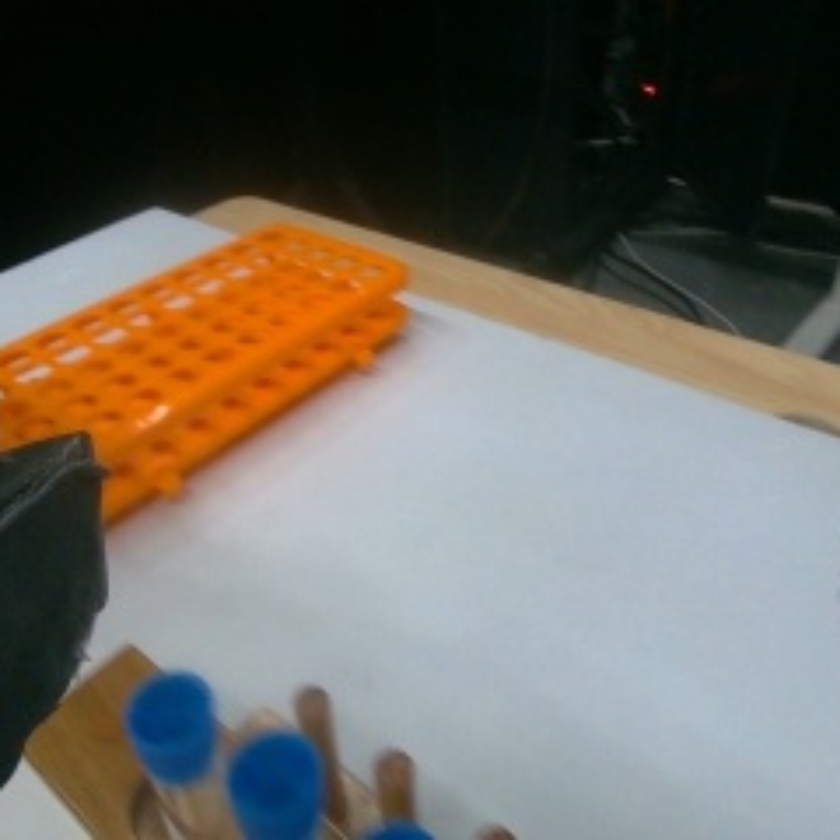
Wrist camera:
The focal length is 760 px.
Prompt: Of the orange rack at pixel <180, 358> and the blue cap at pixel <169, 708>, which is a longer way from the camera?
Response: the orange rack

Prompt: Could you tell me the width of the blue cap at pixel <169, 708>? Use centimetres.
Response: about 1.6 cm

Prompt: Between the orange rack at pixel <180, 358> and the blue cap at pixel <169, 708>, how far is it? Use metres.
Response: about 0.265 m

